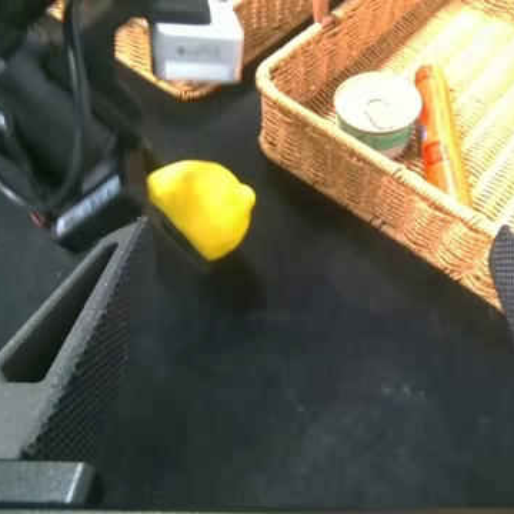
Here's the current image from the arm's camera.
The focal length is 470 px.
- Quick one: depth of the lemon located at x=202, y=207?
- roughly 27.5 centimetres
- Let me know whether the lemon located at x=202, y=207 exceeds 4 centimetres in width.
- yes
